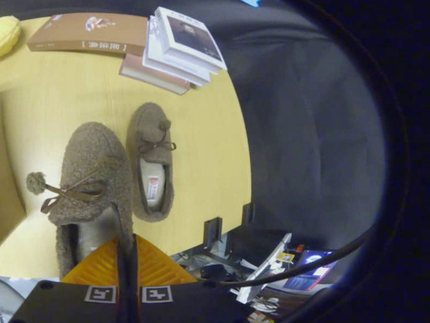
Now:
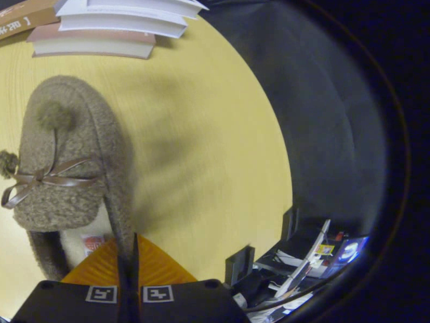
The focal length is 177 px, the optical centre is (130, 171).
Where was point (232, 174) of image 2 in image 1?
[211, 168]
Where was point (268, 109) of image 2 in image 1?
[244, 135]
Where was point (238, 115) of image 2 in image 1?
[222, 136]
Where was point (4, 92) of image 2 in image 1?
[99, 92]
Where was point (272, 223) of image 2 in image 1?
[234, 206]
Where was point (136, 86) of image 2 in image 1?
[173, 111]
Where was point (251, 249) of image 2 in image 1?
[219, 218]
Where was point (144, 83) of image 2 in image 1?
[177, 110]
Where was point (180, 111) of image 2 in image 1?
[191, 129]
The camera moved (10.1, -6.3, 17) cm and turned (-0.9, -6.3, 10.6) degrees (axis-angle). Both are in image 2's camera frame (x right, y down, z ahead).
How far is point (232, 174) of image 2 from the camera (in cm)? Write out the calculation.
Same point in image 1: (211, 168)
Lens distortion: too large to triangulate
Estimated depth: about 22.2 cm
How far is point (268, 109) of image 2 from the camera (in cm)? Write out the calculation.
Same point in image 1: (244, 135)
Lens distortion: too large to triangulate
Estimated depth: about 25.2 cm
